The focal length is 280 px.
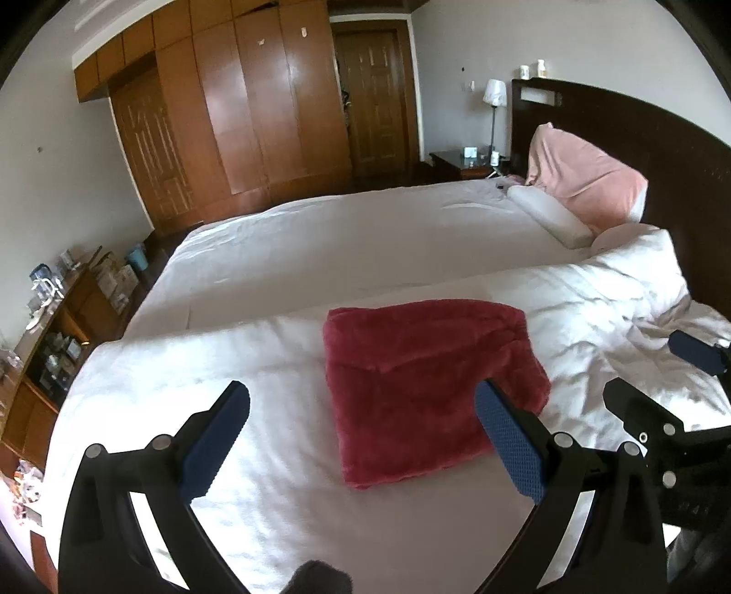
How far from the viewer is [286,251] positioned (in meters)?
1.069

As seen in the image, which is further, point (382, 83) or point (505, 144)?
point (382, 83)

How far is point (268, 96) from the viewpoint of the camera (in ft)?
6.110

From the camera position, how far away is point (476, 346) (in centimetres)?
39.2

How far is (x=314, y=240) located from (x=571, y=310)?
93.7 cm

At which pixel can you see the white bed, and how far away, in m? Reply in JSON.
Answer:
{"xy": [274, 366], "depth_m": 0.481}

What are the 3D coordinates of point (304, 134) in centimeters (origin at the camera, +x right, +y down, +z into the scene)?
(-53.2, -151.9, 217.7)

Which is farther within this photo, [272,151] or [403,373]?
[272,151]

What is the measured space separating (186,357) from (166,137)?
3281 millimetres

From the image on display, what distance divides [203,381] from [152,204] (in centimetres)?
358.7

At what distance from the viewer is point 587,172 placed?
0.788 metres

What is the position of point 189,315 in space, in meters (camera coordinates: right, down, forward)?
(-0.586, 0.043, 0.817)

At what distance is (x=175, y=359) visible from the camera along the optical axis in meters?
0.497

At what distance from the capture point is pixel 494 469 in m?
0.328

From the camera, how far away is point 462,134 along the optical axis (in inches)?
79.09

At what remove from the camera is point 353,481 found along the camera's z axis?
0.987 ft

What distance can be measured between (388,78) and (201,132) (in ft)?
6.879

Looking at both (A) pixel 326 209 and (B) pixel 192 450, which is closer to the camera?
(B) pixel 192 450
